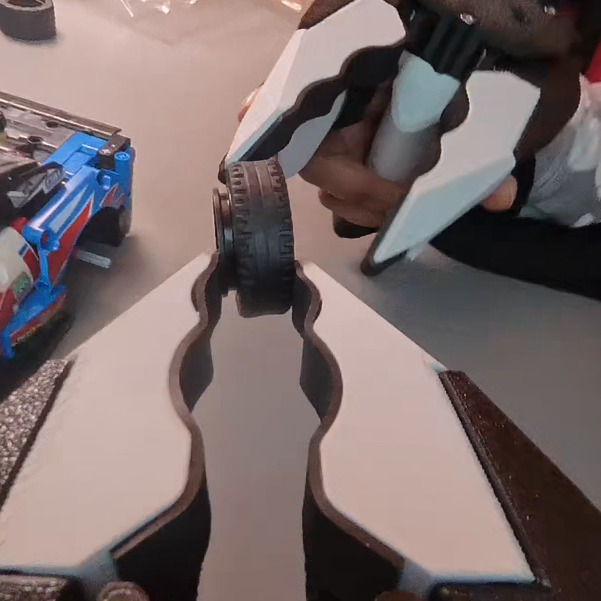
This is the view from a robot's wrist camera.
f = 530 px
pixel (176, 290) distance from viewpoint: 0.115 metres
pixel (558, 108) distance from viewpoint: 0.193 metres
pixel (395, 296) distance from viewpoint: 0.300 metres
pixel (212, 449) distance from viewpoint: 0.207 metres
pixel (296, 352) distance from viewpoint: 0.253 metres
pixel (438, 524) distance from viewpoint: 0.069 metres
